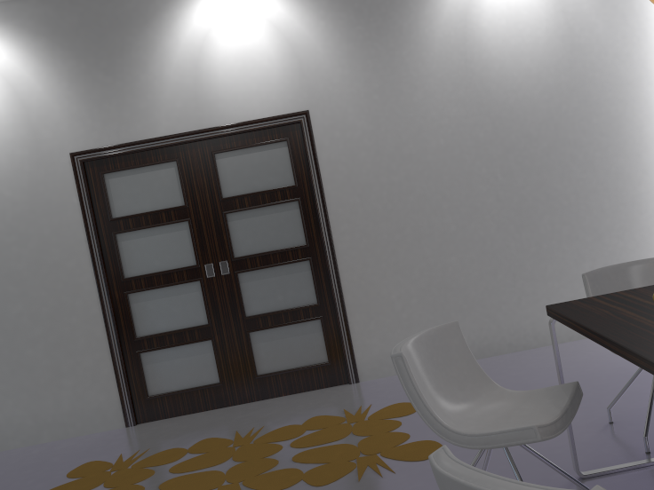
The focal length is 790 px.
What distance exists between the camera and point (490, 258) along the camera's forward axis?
19.2ft

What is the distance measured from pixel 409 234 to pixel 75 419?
2816mm

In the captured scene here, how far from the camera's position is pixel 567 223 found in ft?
19.1

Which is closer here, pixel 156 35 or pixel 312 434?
pixel 312 434

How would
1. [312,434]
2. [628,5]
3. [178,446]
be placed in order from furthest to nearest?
[628,5]
[178,446]
[312,434]

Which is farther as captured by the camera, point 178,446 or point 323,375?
point 323,375

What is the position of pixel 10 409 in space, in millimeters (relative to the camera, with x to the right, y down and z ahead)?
(-2326, 1211, 5926)

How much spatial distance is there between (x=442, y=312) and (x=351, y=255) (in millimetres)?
806

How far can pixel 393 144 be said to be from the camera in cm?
579

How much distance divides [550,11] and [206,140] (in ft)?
8.89

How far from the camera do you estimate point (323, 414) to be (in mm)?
5236

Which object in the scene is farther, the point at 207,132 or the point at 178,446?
the point at 207,132

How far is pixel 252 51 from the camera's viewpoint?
5.74 meters

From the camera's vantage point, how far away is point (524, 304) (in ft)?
19.3

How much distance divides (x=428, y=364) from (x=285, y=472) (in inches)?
57.3

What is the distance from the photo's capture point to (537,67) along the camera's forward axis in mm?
5752

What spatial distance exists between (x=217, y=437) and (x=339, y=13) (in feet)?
10.2

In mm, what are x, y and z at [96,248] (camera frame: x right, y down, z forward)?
(-1681, 22, 5837)

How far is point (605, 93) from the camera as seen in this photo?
5.77 metres

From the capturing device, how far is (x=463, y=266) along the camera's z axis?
19.2ft

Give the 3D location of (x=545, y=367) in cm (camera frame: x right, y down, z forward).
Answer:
(148, 84, 532)

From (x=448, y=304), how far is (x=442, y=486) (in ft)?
13.7

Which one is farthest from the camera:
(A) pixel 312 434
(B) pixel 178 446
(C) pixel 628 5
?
(C) pixel 628 5
